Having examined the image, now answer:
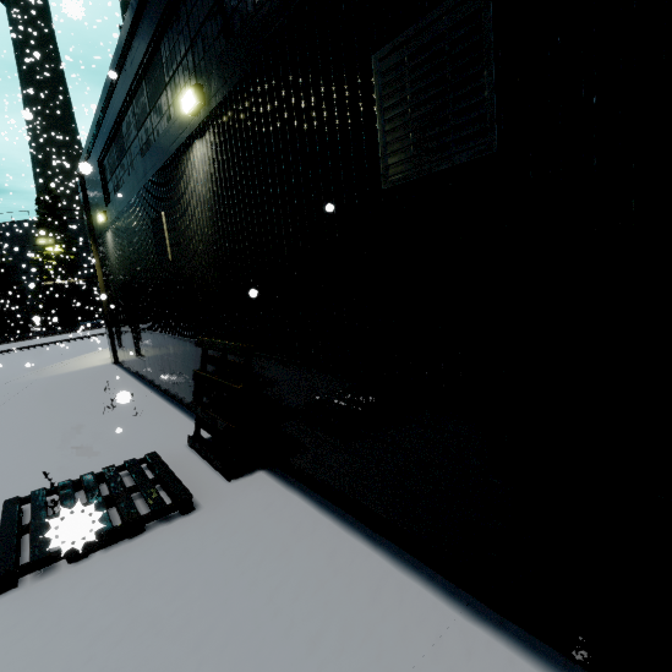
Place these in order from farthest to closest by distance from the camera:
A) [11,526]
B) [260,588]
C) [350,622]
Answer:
[11,526] → [260,588] → [350,622]

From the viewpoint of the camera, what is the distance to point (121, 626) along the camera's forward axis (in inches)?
130

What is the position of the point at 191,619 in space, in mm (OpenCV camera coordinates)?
(-1225, 2404, 3318)

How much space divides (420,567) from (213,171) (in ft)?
18.7

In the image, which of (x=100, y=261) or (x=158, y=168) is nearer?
(x=158, y=168)

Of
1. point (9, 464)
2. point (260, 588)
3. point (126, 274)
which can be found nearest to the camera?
point (260, 588)

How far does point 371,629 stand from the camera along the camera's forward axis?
3.05m

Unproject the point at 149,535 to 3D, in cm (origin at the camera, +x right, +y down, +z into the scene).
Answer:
(-215, 230, 451)

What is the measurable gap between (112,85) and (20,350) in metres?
26.2

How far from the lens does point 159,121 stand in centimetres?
773

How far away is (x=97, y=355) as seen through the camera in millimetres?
19639

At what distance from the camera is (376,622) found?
311cm

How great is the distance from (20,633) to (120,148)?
11003mm

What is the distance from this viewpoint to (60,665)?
301cm

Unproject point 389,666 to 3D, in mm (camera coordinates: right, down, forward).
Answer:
(376, 2316, 2761)

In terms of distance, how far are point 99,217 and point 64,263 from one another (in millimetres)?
38643

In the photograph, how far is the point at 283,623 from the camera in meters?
3.19

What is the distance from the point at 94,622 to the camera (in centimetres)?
338

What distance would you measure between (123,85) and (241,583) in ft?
33.7

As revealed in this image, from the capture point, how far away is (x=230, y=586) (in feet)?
11.9

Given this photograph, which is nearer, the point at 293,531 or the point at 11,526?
the point at 293,531

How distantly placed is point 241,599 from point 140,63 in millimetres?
9212
